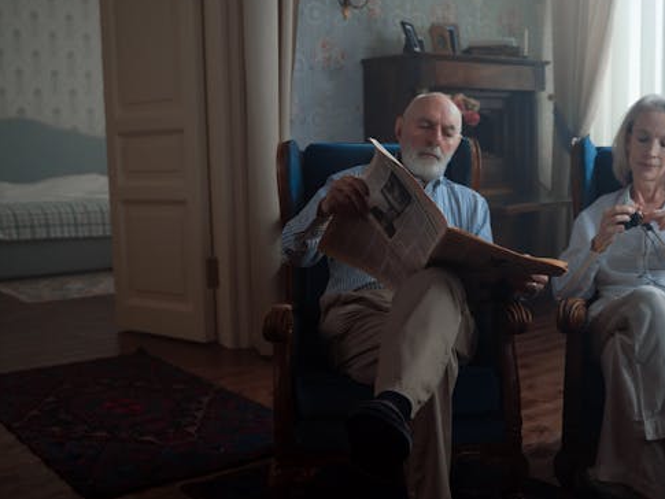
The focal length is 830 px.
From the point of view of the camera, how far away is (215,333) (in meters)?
4.08

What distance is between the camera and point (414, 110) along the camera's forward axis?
2231 millimetres

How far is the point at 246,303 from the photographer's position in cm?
397

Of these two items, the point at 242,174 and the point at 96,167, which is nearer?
the point at 242,174

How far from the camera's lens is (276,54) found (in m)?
3.79

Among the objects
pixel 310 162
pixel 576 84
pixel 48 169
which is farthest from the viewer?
pixel 48 169

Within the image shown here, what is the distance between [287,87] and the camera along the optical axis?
384 cm

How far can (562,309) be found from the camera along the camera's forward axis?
2.01 metres

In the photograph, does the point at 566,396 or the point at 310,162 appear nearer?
the point at 566,396

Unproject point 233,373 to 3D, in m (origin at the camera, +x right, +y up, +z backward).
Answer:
(-0.42, -0.53, -3.51)

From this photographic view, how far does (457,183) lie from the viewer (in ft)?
8.26

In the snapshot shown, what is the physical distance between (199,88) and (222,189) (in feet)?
1.58

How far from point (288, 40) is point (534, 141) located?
2.03 meters

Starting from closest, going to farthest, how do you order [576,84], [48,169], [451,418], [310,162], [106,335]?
[451,418] → [310,162] → [106,335] → [576,84] → [48,169]

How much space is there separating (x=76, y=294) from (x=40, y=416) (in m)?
2.71

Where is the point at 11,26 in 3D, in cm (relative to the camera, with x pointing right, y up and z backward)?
(-292, 202, -769)

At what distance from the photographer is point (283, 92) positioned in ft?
12.6

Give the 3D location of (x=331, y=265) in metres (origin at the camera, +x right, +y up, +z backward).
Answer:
(0.00, -0.04, -2.33)

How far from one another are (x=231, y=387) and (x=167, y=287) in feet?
3.39

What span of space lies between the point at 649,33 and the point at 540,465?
128 inches

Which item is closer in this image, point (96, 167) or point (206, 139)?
point (206, 139)

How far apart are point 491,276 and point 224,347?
7.46 ft

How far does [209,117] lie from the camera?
12.9ft
